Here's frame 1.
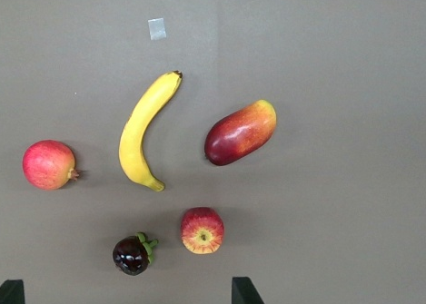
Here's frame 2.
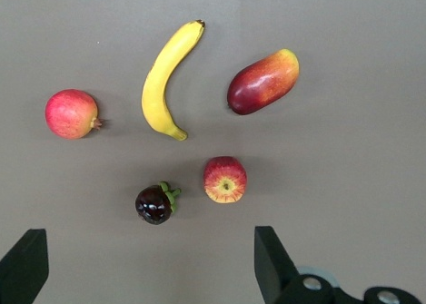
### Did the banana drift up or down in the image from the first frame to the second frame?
up

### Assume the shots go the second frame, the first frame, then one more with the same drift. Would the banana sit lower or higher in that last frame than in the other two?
lower

